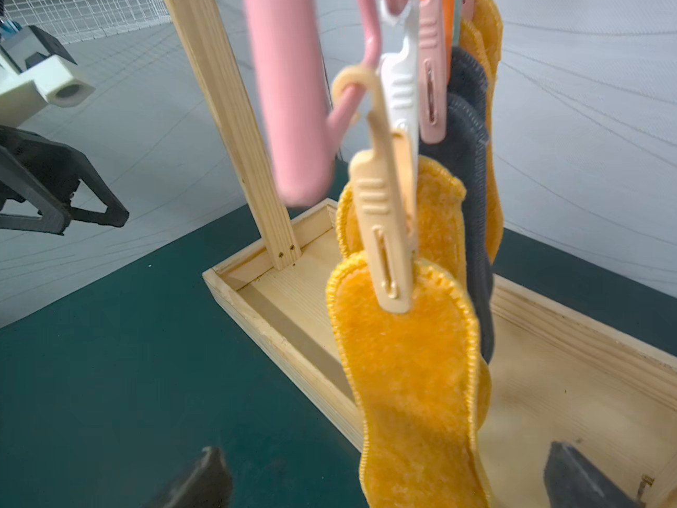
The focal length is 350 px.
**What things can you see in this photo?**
Fuzzy yellow and dark grey pieces hanging from plastic clips, a pink rack, a wooden frame with a tray-like base, a dark green surface, and some black and white equipment.

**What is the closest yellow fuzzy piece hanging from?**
A cream-coloured plastic clip

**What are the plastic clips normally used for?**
Hanging up laundry to dry

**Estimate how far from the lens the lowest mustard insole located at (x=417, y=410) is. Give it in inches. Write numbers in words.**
five inches

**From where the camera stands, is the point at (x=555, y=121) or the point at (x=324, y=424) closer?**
the point at (x=324, y=424)

